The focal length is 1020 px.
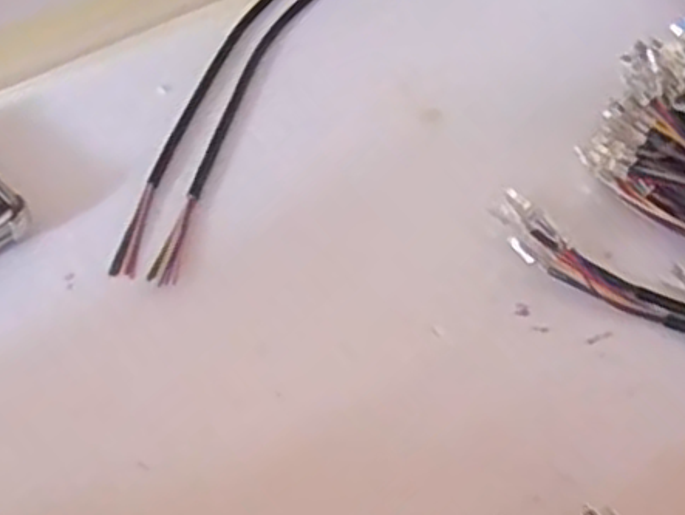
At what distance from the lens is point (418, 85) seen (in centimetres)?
49.8

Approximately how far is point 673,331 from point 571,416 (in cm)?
6.0

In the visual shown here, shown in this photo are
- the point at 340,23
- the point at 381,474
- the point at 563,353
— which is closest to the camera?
the point at 381,474

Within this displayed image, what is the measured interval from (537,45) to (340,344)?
0.210m

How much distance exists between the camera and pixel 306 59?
50.5 cm

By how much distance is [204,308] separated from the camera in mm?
405

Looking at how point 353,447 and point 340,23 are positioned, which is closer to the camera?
point 353,447

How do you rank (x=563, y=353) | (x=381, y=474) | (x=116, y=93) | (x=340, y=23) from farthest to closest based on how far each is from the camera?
1. (x=340, y=23)
2. (x=116, y=93)
3. (x=563, y=353)
4. (x=381, y=474)

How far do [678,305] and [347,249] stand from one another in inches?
5.46

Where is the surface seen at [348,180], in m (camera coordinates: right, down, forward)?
(0.003, -0.034, 0.454)

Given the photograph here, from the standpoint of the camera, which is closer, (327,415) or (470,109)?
(327,415)

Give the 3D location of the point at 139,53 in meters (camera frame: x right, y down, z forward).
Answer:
(-0.098, -0.099, 0.499)

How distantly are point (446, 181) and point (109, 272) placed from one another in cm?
15.2

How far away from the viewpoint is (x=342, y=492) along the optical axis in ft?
1.181

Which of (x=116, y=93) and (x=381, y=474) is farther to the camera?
(x=116, y=93)

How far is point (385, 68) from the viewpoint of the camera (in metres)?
0.505

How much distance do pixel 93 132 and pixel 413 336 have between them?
0.172 m

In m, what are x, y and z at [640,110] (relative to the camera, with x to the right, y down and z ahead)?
(0.129, -0.063, 0.436)

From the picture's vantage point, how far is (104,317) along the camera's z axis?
1.309 ft

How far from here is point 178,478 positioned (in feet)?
1.179

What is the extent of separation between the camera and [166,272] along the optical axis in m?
0.413

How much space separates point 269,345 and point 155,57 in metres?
0.177

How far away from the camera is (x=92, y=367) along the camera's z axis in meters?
0.383
